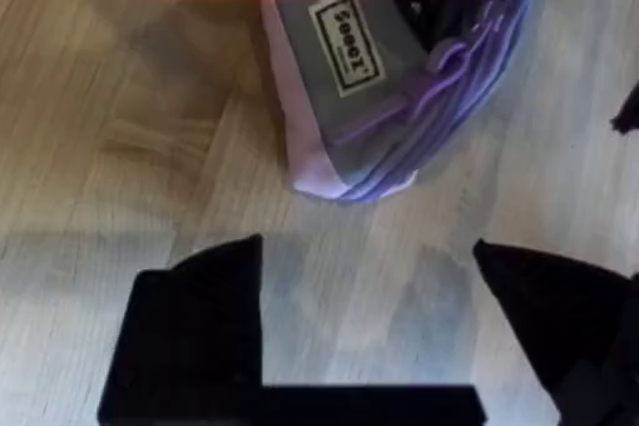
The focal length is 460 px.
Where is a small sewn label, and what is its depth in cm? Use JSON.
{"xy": [346, 38], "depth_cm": 18.6}
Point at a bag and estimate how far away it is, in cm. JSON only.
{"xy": [390, 63], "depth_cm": 17.8}
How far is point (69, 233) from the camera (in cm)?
20.3
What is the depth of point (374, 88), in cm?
18.2
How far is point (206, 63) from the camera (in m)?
0.226
